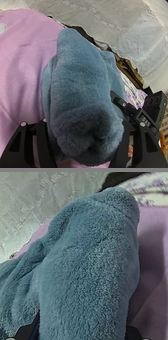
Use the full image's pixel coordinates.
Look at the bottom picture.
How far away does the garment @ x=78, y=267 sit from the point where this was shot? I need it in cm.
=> 10
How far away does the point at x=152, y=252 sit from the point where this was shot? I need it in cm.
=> 16
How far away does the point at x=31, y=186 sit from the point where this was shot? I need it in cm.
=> 61
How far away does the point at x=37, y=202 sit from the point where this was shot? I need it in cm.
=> 67
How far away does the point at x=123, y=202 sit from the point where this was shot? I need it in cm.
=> 14
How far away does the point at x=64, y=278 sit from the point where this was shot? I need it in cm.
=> 9
